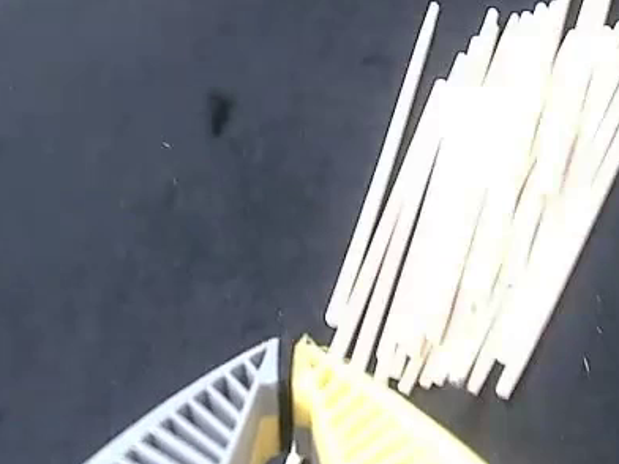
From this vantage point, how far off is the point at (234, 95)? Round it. 37cm
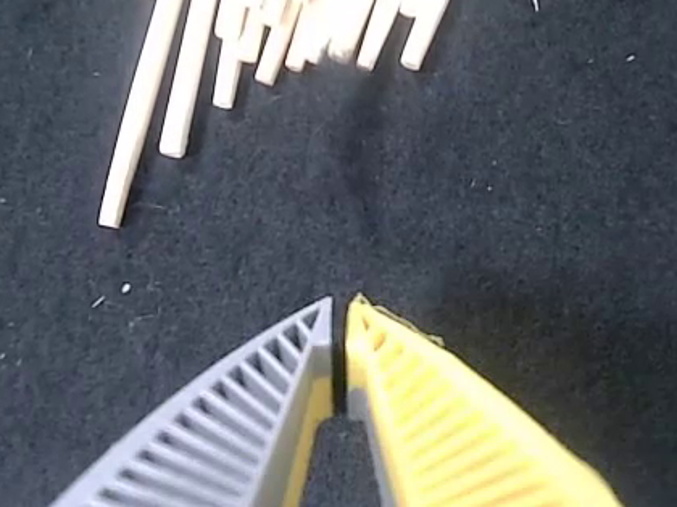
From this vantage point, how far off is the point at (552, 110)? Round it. 15cm
